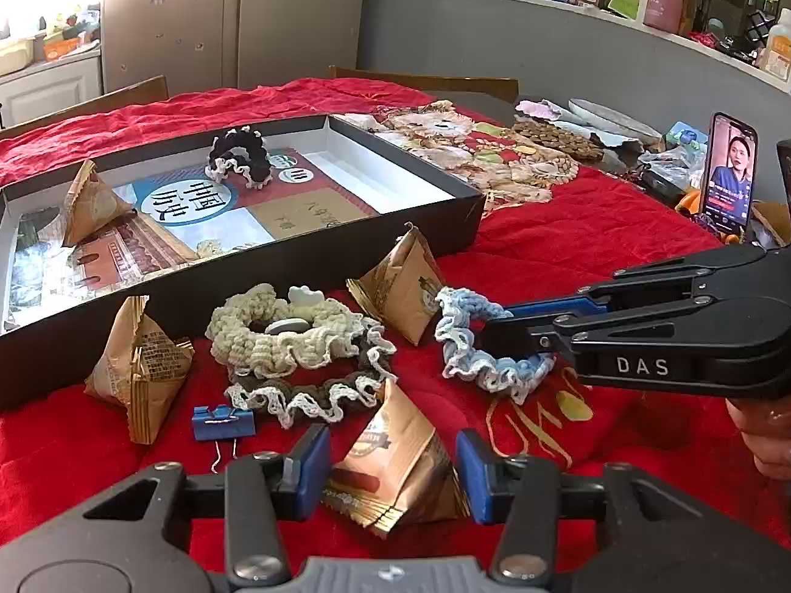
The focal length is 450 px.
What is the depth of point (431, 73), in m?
1.312
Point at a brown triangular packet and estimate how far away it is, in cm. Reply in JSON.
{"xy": [399, 464], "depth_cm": 13.1}
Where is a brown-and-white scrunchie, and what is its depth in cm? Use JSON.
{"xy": [313, 397], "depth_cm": 17.9}
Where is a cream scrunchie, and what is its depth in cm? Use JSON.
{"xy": [276, 336], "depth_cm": 18.8}
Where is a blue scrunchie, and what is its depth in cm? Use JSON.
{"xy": [457, 336], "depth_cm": 20.2}
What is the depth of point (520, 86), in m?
1.072
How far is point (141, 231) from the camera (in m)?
0.275
